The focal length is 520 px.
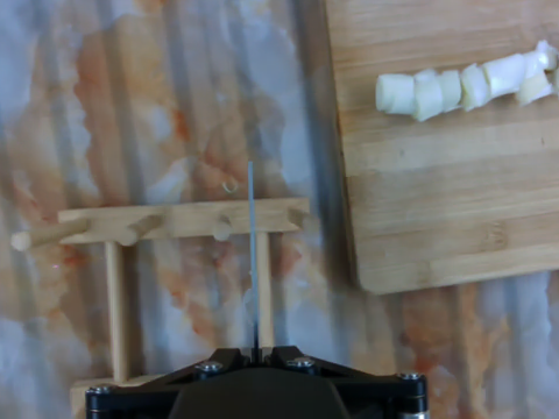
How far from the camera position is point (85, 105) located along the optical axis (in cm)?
33.6

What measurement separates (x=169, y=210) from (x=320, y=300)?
0.391 feet

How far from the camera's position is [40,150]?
0.335m

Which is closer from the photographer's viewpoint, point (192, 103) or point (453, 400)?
point (192, 103)

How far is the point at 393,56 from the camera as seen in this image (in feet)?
1.098

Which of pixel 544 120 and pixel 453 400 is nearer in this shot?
pixel 544 120

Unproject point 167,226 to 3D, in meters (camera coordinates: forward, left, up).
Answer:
(0.332, 0.071, -0.011)

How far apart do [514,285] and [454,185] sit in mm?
88

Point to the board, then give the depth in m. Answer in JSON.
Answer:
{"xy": [467, 185], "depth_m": 0.345}

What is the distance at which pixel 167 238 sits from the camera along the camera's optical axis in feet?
1.086

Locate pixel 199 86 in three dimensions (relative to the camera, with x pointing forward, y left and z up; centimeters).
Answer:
(34.2, 5.2, 8.0)

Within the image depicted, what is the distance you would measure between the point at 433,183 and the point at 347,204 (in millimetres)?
57

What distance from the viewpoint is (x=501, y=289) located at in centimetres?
36.9

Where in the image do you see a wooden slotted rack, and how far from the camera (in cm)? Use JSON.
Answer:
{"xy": [176, 221], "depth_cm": 33.3}

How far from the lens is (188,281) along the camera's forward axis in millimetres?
348

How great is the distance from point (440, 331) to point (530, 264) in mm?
73

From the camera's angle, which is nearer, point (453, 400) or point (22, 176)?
point (22, 176)

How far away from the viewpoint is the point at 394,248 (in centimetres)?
34.3

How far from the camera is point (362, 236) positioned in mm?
341
